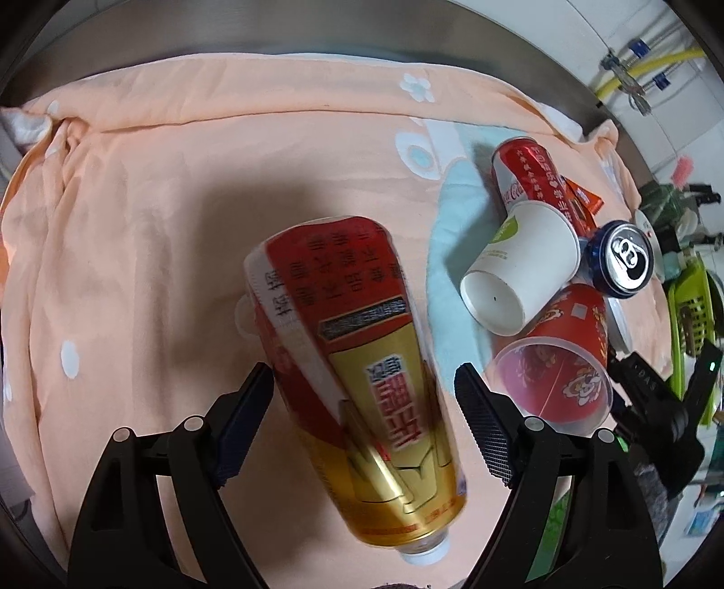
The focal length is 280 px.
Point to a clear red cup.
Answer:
[561,372]

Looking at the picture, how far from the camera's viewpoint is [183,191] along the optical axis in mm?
146

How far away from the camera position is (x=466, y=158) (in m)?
0.237

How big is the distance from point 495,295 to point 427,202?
89mm

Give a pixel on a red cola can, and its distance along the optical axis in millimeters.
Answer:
(529, 176), 182 millimeters

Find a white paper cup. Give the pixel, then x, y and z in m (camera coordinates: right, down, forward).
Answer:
(520,267), at (0.093, -0.015, 0.148)

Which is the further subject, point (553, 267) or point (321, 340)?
point (553, 267)

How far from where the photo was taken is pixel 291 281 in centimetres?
9.4

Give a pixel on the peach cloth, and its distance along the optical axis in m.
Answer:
(158, 226), 0.136 m

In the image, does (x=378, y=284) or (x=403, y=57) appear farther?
(x=403, y=57)

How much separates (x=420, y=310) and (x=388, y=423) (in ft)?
0.335

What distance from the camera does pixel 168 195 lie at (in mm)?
142

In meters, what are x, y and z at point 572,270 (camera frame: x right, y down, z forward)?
(0.155, -0.017, 0.166)

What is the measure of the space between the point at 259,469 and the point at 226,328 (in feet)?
0.264

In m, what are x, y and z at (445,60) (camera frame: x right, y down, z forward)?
(0.097, -0.276, 0.236)

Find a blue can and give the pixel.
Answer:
(625, 261)

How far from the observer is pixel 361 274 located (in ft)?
0.315

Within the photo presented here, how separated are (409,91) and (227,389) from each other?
0.290m

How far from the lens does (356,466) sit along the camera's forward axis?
0.271 feet

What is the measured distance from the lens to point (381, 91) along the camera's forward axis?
20.8cm

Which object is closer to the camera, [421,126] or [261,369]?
[261,369]

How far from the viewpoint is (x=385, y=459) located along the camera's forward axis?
3.23 inches
